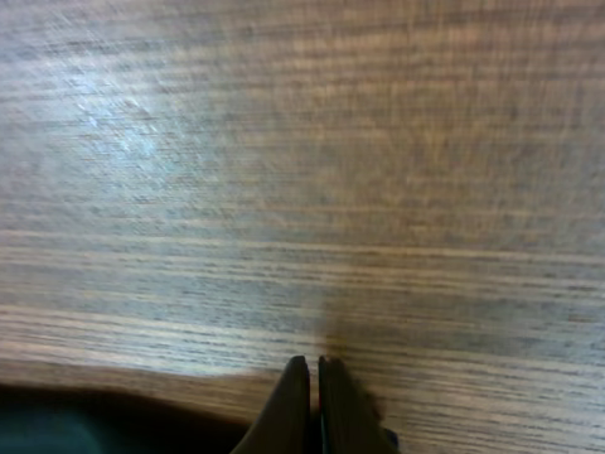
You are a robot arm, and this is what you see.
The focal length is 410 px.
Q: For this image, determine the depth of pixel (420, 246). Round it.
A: It's roughly 4 inches from the lens.
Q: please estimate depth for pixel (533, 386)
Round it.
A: About 4 inches from the camera.
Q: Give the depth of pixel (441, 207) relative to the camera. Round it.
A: I'd say 3 inches.
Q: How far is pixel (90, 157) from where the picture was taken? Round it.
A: 4 inches from the camera.
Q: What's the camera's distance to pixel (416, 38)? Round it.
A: That's 3 inches.
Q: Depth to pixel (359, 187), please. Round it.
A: 3 inches.
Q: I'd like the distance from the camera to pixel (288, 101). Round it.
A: Estimated at 3 inches.
